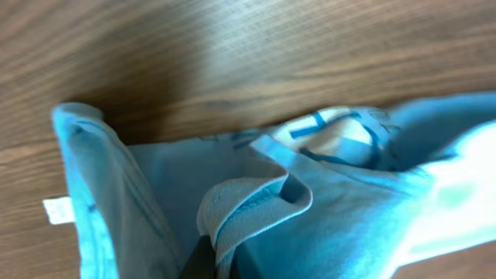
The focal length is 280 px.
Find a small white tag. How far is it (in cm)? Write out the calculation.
Pixel: (57, 205)
Edges: (47, 212), (72, 208)
Span in the image = √((72 - 47)² + (212 - 208)²) = 25 px
True span ≈ 2.3 cm
Depth = focal length · true span / span in the image = 280 · 2.3 / 25 = 25.8 cm
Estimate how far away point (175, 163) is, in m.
0.241
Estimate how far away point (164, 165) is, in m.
0.240
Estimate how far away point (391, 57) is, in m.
0.227
